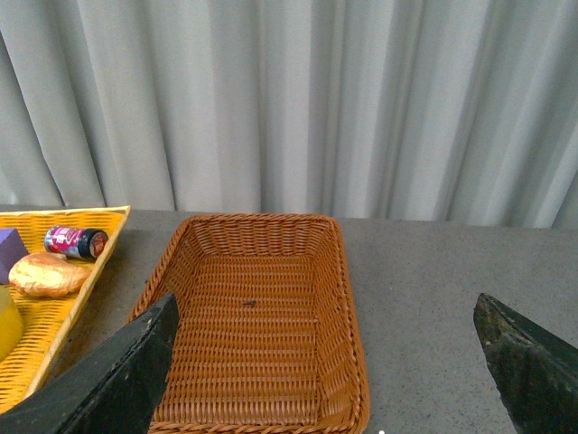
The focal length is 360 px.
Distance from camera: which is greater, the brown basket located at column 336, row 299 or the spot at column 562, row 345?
The brown basket located at column 336, row 299
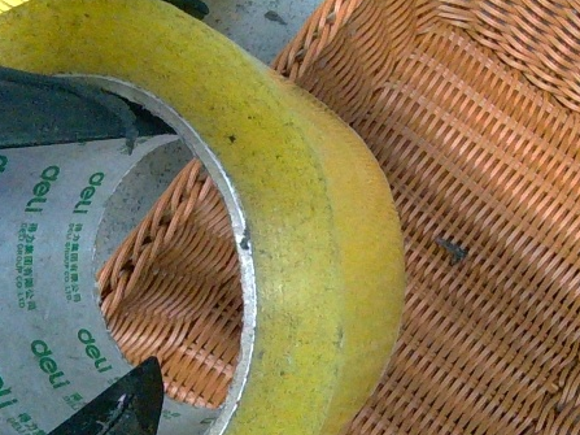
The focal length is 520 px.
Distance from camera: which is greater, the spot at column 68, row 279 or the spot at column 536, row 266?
The spot at column 536, row 266
